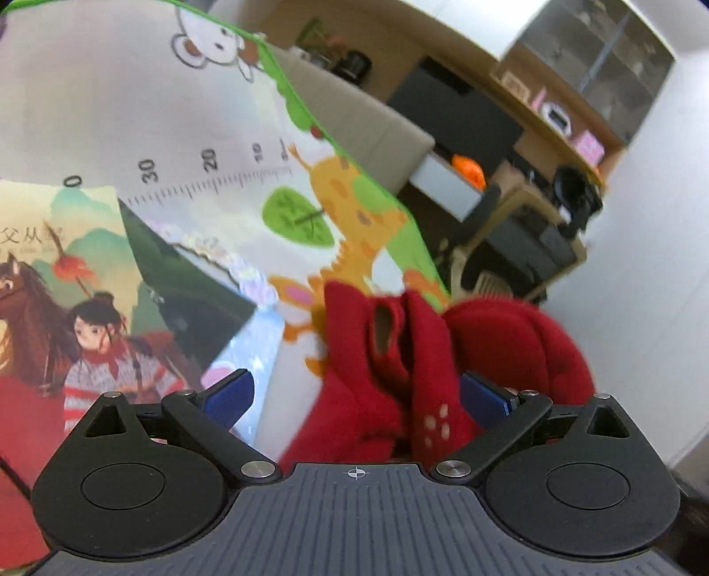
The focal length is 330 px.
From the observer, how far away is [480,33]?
109.1 centimetres

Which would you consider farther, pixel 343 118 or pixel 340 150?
pixel 343 118

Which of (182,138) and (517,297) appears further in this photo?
(517,297)

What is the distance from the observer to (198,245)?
0.31 meters

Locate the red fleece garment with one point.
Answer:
(399, 368)

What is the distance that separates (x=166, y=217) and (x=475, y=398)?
1.121 ft

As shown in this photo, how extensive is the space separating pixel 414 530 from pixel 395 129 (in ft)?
4.71

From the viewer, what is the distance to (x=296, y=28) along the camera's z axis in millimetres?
1572

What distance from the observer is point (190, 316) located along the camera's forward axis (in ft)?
0.78

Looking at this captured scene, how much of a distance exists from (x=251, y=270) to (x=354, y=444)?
0.690 ft

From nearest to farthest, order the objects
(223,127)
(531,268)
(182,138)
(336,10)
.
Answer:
(182,138) < (223,127) < (531,268) < (336,10)

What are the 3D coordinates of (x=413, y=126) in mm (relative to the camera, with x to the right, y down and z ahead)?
(245, -708, 1277)

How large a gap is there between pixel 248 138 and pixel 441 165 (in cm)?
110.9

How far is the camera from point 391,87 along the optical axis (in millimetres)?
1636

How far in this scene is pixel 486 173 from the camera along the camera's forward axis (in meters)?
1.61

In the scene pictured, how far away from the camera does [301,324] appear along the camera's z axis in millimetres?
327

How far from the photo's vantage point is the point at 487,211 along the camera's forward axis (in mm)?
988

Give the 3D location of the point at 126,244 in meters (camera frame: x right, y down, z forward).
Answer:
(-0.193, -0.041, 0.229)
